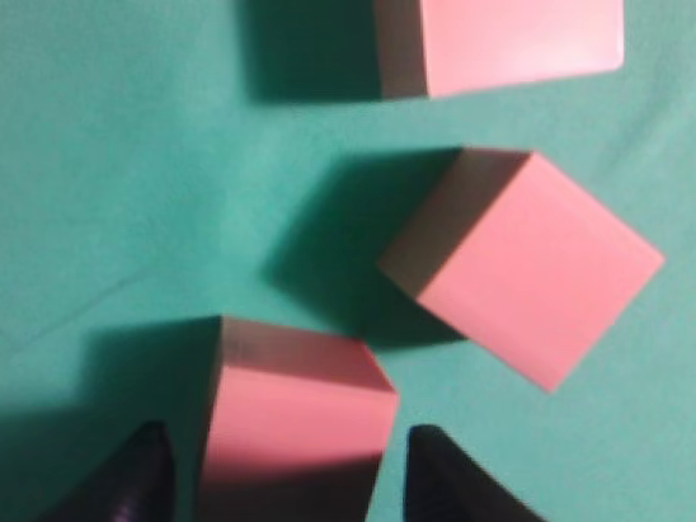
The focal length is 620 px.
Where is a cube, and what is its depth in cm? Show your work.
Position in the image: (292, 431)
Endpoints: (208, 420), (385, 448)
Apparent span = √((385 - 208)² + (448 - 420)²) = 179 px
Physical span ≈ 3.0 cm
Distance = focal length · physical span / apparent span = 620 · 3.0 / 179 = 10.4 cm
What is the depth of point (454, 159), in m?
0.127
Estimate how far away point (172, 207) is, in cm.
12.3
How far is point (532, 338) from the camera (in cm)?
10.7
